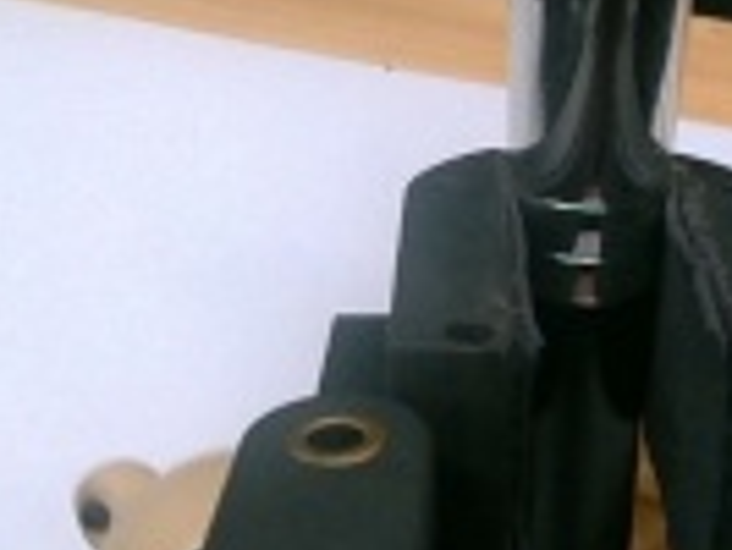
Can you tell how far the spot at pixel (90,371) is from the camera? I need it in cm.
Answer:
28.0 cm
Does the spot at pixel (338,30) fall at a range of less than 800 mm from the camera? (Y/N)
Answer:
Y
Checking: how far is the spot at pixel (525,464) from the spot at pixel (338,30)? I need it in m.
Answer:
0.367 m
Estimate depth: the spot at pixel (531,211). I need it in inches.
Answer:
3.6 in
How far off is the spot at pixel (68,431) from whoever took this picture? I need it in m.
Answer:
0.266 m
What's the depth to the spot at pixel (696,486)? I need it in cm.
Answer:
8.2 cm
